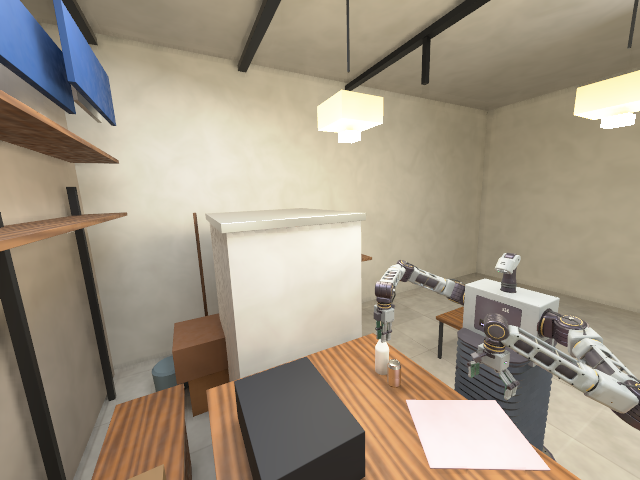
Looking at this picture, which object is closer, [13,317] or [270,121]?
[13,317]

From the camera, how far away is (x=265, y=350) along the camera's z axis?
1528 mm

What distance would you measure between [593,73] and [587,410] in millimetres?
4130

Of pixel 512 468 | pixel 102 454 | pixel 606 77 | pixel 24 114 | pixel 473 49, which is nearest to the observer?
pixel 512 468

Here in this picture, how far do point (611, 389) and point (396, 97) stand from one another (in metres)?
4.077

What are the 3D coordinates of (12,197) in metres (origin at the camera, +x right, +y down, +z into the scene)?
(-1.653, -0.228, 1.383)

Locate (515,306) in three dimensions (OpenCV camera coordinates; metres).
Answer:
(0.909, 0.309, 1.196)

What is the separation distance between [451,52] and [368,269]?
2.896 m

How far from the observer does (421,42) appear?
2409mm

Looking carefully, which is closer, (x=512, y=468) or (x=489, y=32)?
(x=512, y=468)

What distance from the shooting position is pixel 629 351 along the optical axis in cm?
270.2

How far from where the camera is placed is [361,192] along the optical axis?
3825mm

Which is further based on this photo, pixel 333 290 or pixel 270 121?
pixel 270 121

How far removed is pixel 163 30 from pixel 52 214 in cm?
180.5

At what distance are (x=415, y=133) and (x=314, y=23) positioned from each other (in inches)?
98.08

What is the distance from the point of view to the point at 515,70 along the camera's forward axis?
3.267m

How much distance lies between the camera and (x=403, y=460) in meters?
0.921

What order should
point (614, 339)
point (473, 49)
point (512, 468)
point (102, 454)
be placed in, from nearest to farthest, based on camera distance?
point (512, 468), point (102, 454), point (473, 49), point (614, 339)

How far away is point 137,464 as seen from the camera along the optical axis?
1.117m

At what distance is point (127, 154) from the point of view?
2.494 meters

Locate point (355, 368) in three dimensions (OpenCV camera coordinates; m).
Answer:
(0.195, 0.706, 1.414)

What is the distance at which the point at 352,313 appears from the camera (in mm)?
1796

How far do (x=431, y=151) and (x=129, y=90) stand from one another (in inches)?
164.51
